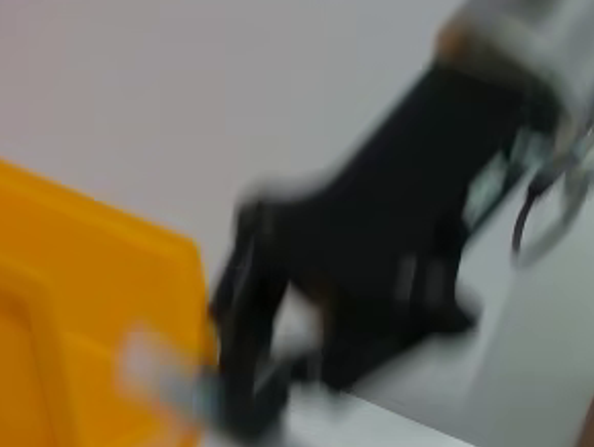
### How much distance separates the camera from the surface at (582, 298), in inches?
Depth: 121.9 inches.

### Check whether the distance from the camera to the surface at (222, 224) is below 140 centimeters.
Yes

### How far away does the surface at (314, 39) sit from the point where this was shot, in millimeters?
Close to 853 millimeters.

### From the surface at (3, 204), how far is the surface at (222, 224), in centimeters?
They're about 32.4 centimeters apart.

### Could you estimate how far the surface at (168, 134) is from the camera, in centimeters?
88.1 centimeters, roughly.

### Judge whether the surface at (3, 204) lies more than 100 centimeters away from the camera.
No

